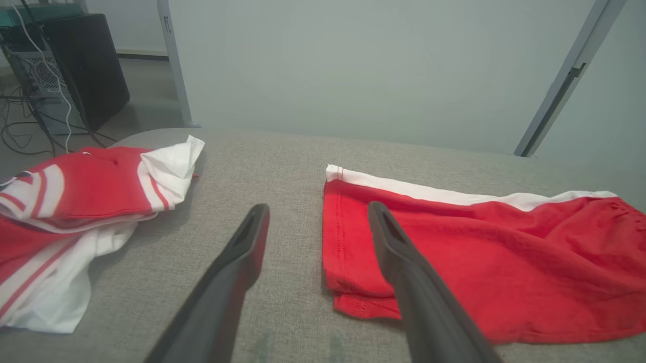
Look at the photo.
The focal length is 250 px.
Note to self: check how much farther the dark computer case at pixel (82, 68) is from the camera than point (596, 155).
Around 0.253 m.
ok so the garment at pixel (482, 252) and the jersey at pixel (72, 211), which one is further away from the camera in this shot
The garment.
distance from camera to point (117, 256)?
Around 0.199 m.
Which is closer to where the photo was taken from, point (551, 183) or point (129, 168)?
Point (129, 168).
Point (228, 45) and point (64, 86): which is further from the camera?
Point (64, 86).
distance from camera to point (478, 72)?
Around 0.617 m.
